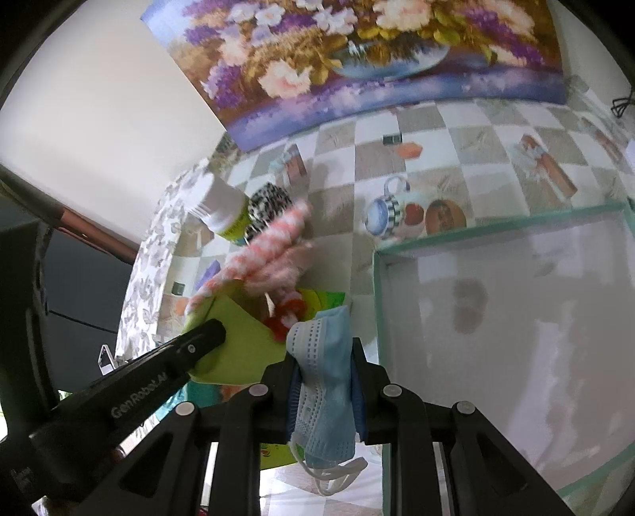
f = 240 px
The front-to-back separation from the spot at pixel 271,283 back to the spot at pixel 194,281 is 155mm.
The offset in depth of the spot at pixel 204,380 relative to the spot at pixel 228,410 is 63mm.
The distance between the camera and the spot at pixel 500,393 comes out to 133mm.
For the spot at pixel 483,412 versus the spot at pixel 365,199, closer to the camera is the spot at pixel 483,412.
